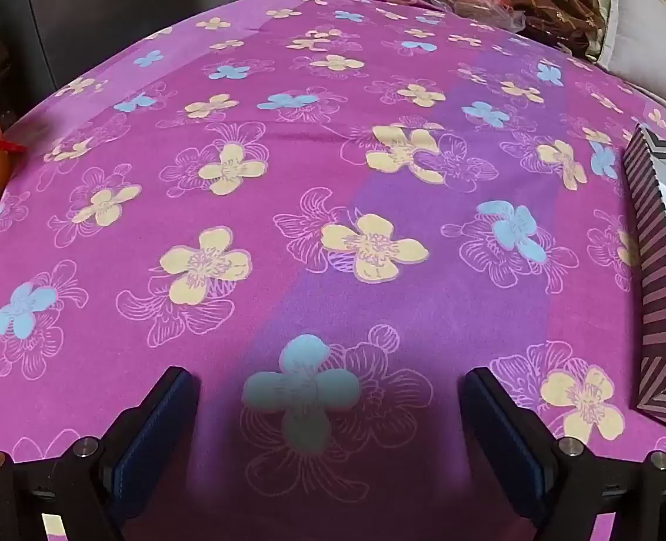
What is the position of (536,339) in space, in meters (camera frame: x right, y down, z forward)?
(0.082, 0.028, 0.128)

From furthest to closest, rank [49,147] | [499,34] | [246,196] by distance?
[499,34], [49,147], [246,196]

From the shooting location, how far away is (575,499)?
0.048 metres

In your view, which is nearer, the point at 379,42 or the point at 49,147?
the point at 49,147

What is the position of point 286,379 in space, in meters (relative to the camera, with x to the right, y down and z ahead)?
(-0.016, 0.037, 0.119)

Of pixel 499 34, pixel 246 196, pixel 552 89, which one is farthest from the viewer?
pixel 499 34

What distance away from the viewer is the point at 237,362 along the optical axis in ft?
0.401

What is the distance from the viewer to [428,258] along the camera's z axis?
152mm

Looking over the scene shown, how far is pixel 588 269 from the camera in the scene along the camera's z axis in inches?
5.95

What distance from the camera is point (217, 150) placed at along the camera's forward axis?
0.200 meters

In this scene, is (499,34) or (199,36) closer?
(199,36)

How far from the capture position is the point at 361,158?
0.641 ft

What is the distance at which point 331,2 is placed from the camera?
0.416 meters

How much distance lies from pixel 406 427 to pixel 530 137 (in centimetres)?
21.6

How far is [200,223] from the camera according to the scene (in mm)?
163

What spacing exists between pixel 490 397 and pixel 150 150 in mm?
228

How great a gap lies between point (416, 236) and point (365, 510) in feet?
0.376

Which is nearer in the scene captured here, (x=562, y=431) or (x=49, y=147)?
(x=562, y=431)

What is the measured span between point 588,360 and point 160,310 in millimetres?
178

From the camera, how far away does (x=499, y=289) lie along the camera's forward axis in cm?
14.3

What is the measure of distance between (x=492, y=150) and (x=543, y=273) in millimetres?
97

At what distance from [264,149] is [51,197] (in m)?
0.145

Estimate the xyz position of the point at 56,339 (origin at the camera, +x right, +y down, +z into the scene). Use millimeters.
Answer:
(-120, 30, 122)
